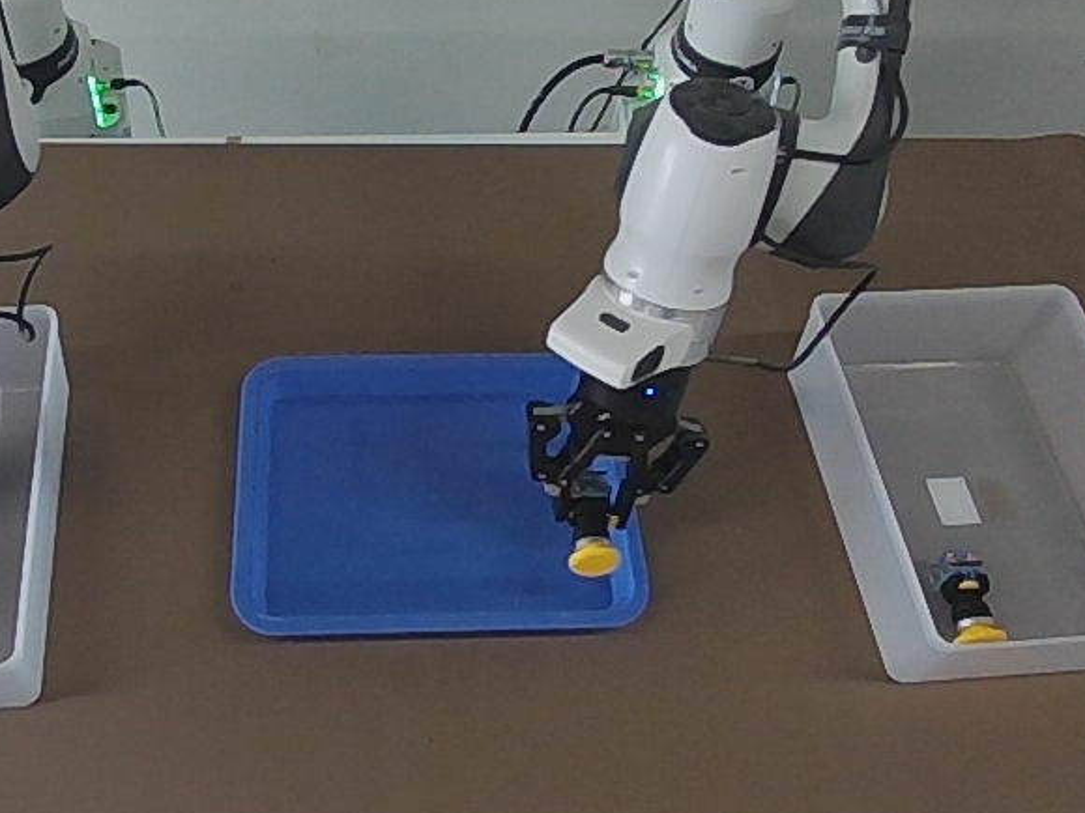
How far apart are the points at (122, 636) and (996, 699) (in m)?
0.689
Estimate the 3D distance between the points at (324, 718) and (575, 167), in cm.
65.2
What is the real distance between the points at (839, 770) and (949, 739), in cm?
9.5
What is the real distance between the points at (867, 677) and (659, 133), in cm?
48.2
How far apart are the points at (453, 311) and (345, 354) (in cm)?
11.7
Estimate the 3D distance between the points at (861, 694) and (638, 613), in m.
0.180
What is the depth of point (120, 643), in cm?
90.7
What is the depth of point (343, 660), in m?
0.904
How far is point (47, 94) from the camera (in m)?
1.300
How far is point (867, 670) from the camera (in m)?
0.908
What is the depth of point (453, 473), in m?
1.006
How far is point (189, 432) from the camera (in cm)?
102.7
